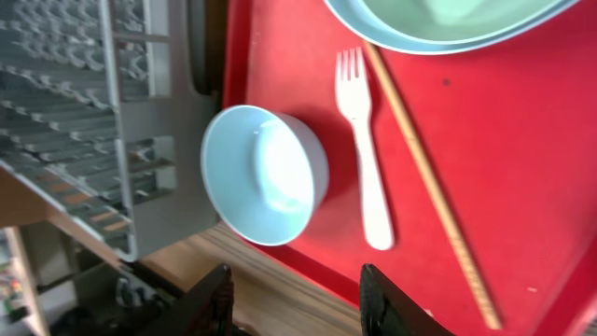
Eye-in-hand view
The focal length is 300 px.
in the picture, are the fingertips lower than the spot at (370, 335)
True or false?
false

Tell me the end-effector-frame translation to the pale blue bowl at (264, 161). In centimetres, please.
3.2 cm to the left, then 4.8 cm down, then 20.1 cm forward

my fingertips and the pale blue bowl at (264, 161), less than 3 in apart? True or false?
false

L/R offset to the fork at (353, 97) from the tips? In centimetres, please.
4.1 cm to the right

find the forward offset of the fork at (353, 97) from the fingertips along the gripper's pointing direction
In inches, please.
5.9 in

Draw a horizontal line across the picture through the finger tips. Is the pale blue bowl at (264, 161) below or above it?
above

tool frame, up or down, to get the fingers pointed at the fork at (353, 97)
up

